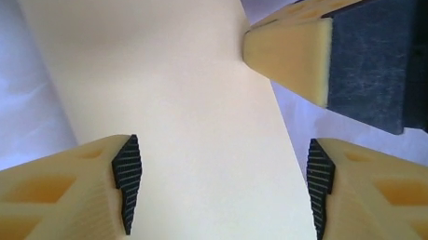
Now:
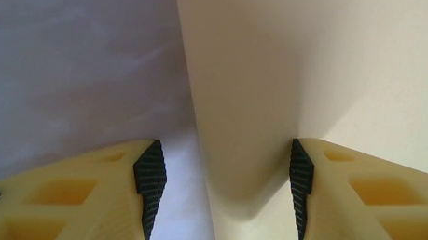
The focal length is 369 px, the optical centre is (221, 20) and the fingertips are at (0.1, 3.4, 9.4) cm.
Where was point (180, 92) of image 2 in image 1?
[56, 111]
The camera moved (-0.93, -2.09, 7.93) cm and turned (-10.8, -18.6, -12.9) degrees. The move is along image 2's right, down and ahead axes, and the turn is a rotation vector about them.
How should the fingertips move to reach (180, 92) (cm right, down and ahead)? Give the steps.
Match in image 1: (56, 111)
Lens distortion: small
Without the rotation = (56, 111) rotated by (10.8, 18.6, 12.9) degrees = (180, 13)
Shift in y = 13 - 92 = -79 px
Pixels from centre = 13 - 20 = -7 px
Depth = (focal length * move down - pixels from centre * move ahead) / shift = (369 * (-2.09) - (-7) * 7.93) / (-79) = (-771.21 - (-55.51)) / (-79) = -715.7 / (-79) = 9.1 cm
Right of the camera = (x - centre x) * depth / focal length = (180 - 221) * 9.1 / 369 = -1.0 cm
Down from the camera = (y - centre y) * depth / focal length = (92 - 20) * 9.1 / 369 = 1.8 cm
Offset = (right, down, depth) - fingertips = (-1.0, 1.8, 9.1) - (0.1, 3.4, 9.4) = (-1.1, -1.6, -0.3) cm
If I closed now, would that point be between the fingertips? maybe
